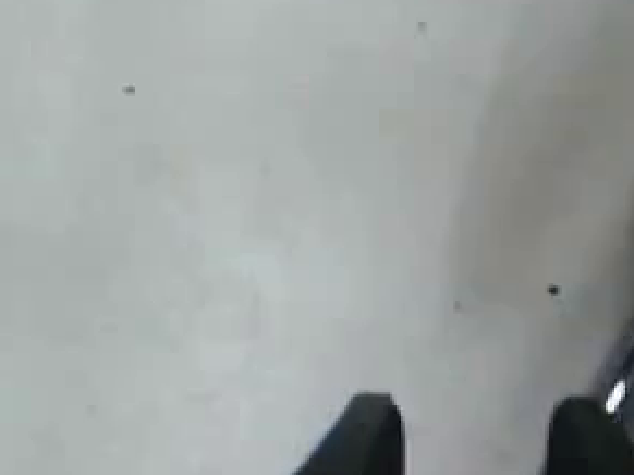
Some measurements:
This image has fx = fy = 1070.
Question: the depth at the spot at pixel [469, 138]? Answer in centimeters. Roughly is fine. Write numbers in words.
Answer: Fourteen centimetres.

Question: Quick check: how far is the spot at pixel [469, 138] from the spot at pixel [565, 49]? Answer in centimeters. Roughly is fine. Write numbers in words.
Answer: Two centimetres.

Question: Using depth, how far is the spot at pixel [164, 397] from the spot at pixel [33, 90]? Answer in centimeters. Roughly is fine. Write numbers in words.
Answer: Five centimetres.

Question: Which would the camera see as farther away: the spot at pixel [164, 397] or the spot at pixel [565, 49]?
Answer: The spot at pixel [164, 397].

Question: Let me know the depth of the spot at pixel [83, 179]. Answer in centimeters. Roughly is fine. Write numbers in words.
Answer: Sixteen centimetres.

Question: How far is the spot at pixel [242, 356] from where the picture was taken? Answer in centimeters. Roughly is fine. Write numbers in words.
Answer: Sixteen centimetres.

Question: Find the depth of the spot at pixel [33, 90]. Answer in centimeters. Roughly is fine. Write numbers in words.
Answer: Fifteen centimetres.

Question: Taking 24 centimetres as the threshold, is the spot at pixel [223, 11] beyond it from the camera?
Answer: No.

